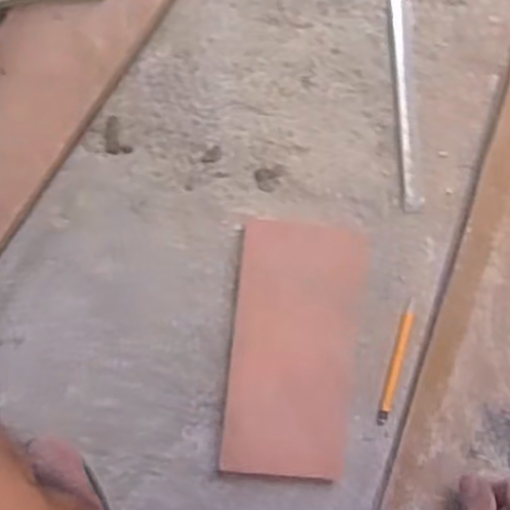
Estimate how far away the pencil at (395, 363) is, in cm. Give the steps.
Edges: (412, 303), (381, 424)
Physical size parallel to the image plane ≈ 10.3 cm
Size in pixels = √((412 - 381)² + (424 - 303)²) = 125 px
Focal length ≈ 790 px
Distance from the camera = focal length · physical size / size in pixels = 790 · 10.3 / 125 = 65.1 cm
